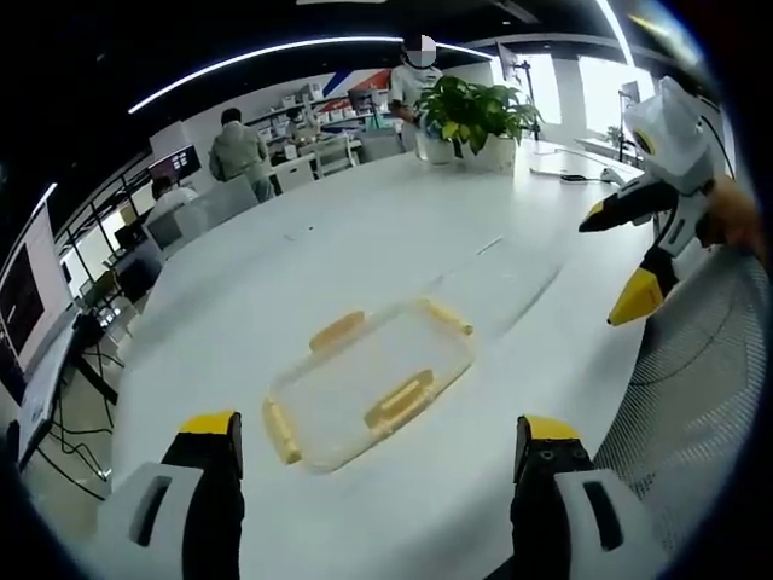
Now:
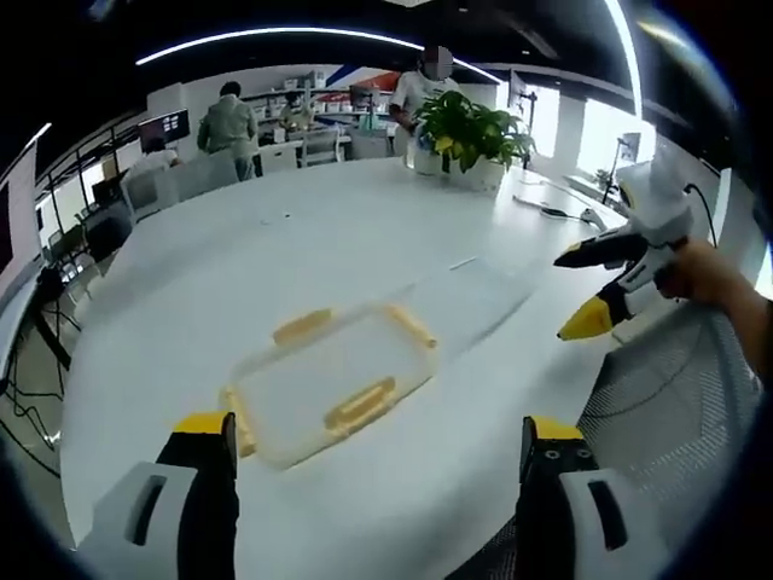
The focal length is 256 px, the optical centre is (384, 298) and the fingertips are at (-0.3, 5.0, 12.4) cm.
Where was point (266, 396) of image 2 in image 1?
[307, 403]
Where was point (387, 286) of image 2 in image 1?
[415, 282]
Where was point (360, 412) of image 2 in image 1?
[401, 407]
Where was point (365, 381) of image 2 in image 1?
[403, 377]
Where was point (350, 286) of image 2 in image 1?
[380, 286]
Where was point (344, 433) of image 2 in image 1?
[387, 430]
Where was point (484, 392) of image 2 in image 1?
[527, 372]
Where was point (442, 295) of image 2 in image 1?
[472, 280]
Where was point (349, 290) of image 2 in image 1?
[379, 290]
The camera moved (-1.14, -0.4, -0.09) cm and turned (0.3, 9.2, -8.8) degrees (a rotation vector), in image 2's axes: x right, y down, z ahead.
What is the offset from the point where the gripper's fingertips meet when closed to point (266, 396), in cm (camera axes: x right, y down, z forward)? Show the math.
In image 1: (307, 403)
Lens distortion: too large to triangulate
Depth by eye ≈ 19.7 cm
Right of the camera ≈ -10.4 cm
Down from the camera ≈ 8.7 cm
From the fingertips = (right, down, depth) - fingertips = (-10.4, 8.7, 19.7) - (-0.3, 5.0, 12.4) = (-10.1, 3.7, 7.3) cm
Between the fingers? no
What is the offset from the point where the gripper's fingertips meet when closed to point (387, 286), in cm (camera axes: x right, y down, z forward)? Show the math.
In image 1: (415, 282)
Lens distortion: too large to triangulate
Depth by eye ≈ 32.4 cm
Right of the camera = (x - centre x) * depth / focal length = (387 - 384) * 32.4 / 256 = 0.4 cm
Down from the camera = (y - centre y) * depth / focal length = (286 - 298) * 32.4 / 256 = -1.5 cm
From the fingertips = (right, down, depth) - fingertips = (0.4, -1.5, 32.4) - (-0.3, 5.0, 12.4) = (0.7, -6.5, 20.0) cm
Between the fingers? no
